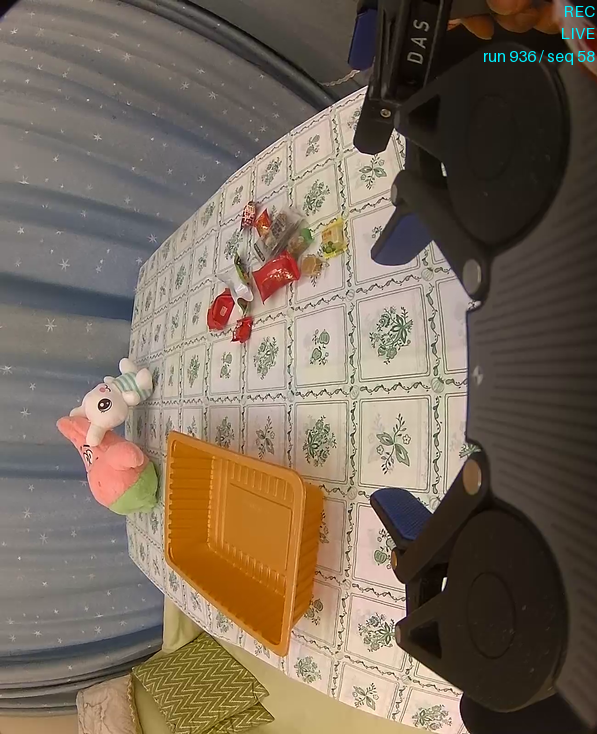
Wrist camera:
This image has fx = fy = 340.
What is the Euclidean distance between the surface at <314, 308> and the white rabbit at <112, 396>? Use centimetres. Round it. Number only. 45
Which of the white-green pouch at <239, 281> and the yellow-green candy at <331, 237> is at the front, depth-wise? yellow-green candy
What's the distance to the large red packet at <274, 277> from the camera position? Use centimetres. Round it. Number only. 40
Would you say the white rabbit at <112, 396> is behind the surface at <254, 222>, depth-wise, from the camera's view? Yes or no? Yes
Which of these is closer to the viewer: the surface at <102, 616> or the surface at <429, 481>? surface at <429, 481>
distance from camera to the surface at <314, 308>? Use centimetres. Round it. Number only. 38
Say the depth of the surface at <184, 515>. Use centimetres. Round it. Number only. 46
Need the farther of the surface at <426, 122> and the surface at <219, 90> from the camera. surface at <219, 90>
